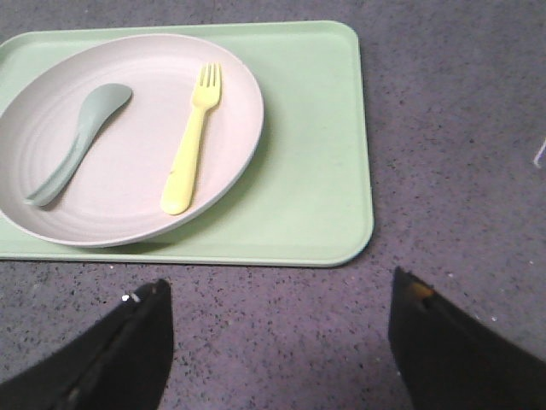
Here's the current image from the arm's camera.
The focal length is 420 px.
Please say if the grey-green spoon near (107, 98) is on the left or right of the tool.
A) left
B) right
A)

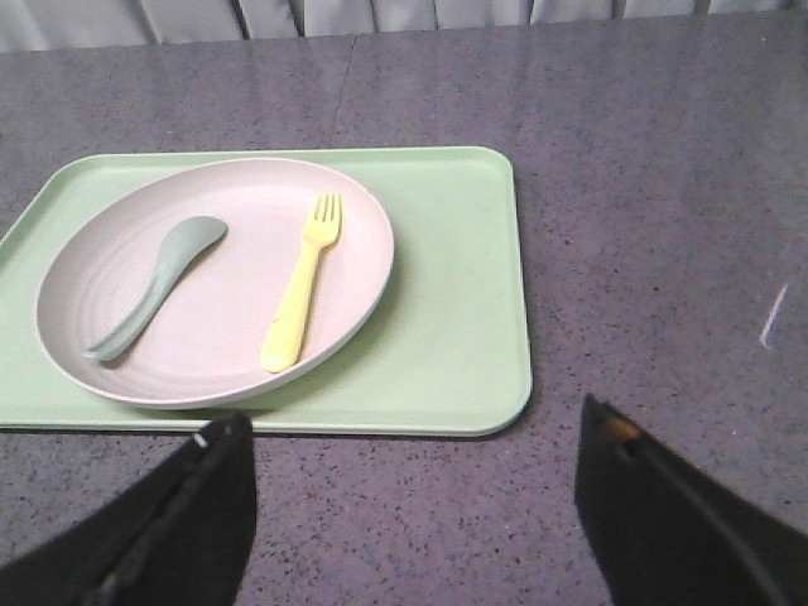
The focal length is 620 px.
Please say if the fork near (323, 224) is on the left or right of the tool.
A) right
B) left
B)

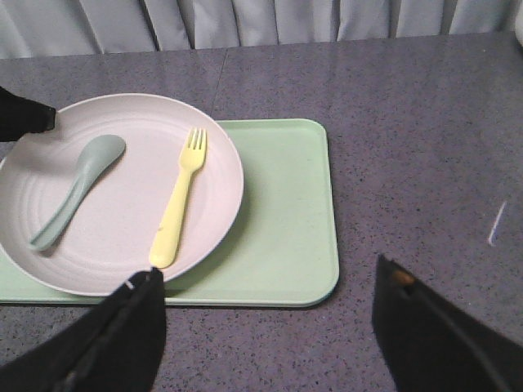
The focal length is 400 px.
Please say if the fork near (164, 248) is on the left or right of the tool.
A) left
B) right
A)

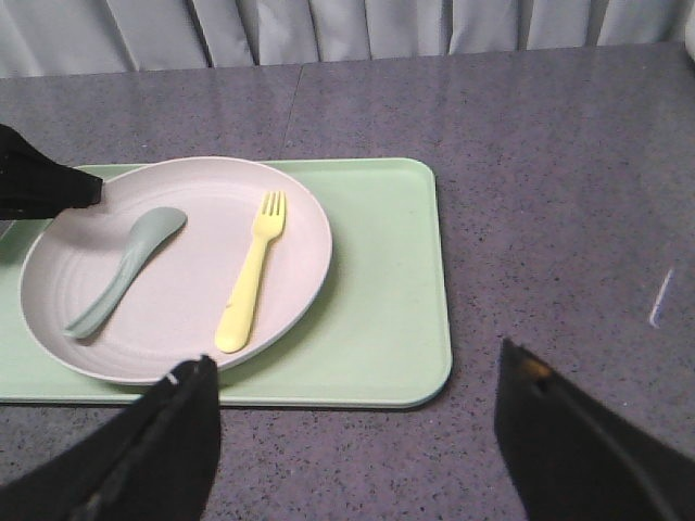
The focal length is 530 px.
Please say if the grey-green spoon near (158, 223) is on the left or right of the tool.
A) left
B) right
A)

